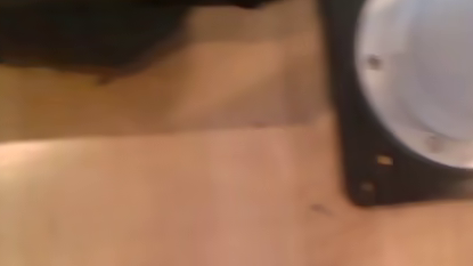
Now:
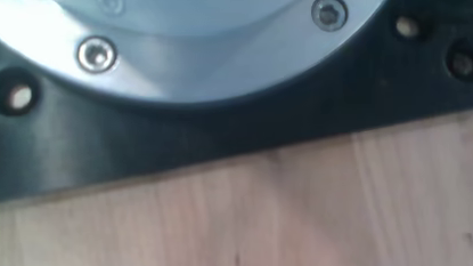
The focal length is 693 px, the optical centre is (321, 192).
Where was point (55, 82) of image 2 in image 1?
[416, 155]
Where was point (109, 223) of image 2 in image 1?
[417, 221]
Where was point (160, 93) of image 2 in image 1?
[460, 164]
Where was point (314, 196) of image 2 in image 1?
out of view
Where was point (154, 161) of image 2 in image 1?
[442, 194]
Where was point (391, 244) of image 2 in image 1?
out of view
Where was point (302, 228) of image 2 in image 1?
out of view
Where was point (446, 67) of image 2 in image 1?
out of view
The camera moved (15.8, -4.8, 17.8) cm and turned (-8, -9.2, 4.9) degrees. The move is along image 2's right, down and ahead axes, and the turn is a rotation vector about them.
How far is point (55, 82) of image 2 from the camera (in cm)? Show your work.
Match in image 1: (416, 155)
Lens distortion: small
Corrected for the turn = (416, 155) rotated by (8, 9.2, -4.9) degrees = (528, 40)
Parallax in x = 528 - 55 = 473 px
Pixels from centre = 528 - 321 = 207 px
Depth = (focal length * move right - pixels from centre * move ahead) / parallax = (693 * 15.8 - 207 * 17.8) / 473 = (10949.4 - 3684.6) / 473 = 7264.8 / 473 = 15.4 cm
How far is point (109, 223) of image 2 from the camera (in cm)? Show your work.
Match in image 1: (417, 221)
Lens distortion: small
Corrected for the turn = (417, 221) rotated by (8, 9.2, -4.9) degrees = (533, 110)
Parallax in x = 533 - 109 = 424 px
Pixels from centre = 533 - 321 = 212 px
Depth = (focal length * move right - pixels from centre * move ahead) / parallax = (693 * 15.8 - 212 * 17.8) / 424 = (10949.4 - 3773.6) / 424 = 7175.8 / 424 = 16.9 cm
